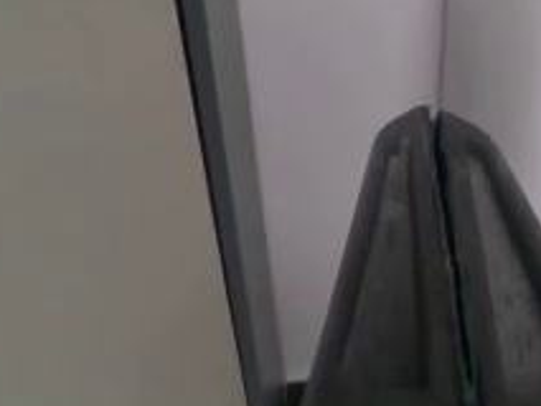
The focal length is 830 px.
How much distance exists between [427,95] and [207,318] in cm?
30.2

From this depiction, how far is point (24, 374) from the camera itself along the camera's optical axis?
47.4cm

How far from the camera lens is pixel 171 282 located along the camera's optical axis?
42.9cm

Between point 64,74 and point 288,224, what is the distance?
0.428 m

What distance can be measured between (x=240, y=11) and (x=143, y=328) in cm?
25.6

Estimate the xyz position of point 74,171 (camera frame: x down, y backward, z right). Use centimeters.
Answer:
(-1.4, -37.9, -8.5)

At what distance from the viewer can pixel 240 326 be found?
0.456 meters

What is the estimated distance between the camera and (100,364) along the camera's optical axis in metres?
0.471

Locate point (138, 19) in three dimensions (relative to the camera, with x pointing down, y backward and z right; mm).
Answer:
(-72, -328, -51)

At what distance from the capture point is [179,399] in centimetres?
49.6

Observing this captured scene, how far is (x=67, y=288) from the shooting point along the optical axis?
43.0 centimetres

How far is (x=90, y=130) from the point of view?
1.194ft

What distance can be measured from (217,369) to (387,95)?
28.4cm

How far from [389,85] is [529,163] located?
240mm

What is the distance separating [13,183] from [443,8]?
1.161ft

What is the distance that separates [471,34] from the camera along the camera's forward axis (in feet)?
1.717

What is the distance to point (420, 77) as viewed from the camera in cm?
64.6

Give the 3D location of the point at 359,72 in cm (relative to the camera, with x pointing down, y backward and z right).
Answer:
(-10.2, -64.1, 7.0)
